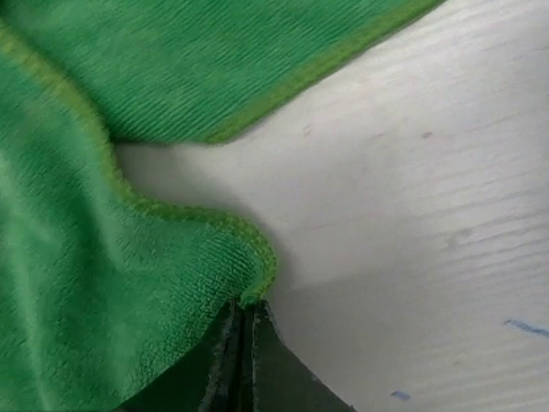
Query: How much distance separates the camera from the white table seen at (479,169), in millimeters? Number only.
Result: 139
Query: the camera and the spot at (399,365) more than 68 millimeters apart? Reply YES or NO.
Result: YES.
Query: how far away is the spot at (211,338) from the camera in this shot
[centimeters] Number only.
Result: 11.1
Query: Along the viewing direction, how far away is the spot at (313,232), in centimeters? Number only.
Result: 14.6
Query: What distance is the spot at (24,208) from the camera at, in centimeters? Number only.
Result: 14.1
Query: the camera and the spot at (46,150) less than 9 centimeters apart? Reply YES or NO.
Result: NO.
